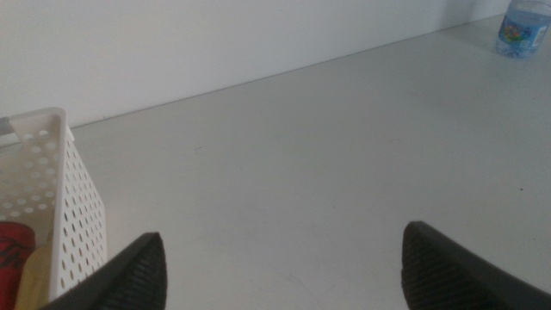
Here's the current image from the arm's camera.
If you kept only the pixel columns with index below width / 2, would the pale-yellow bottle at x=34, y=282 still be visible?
yes
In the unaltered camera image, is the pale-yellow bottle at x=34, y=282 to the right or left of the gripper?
left
